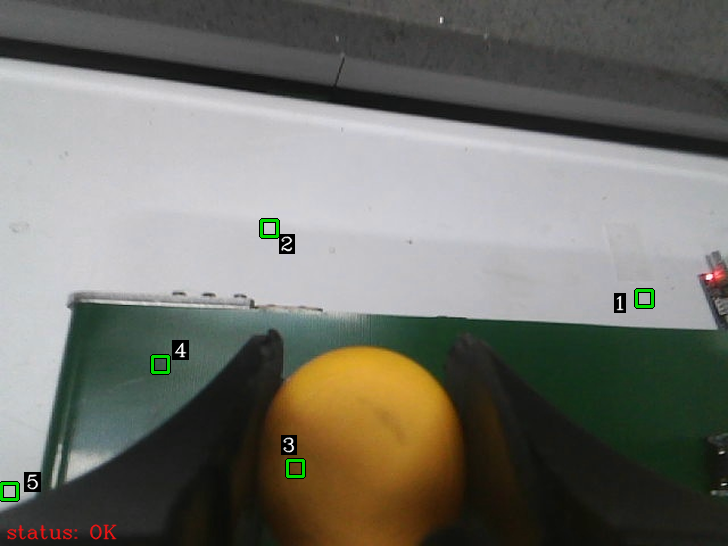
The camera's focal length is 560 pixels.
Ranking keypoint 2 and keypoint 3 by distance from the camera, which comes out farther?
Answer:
keypoint 2
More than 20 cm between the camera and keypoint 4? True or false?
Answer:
true
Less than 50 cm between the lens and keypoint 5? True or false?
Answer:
true
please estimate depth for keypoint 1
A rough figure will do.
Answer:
41 cm
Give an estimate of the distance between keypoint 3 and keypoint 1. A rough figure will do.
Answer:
39 cm
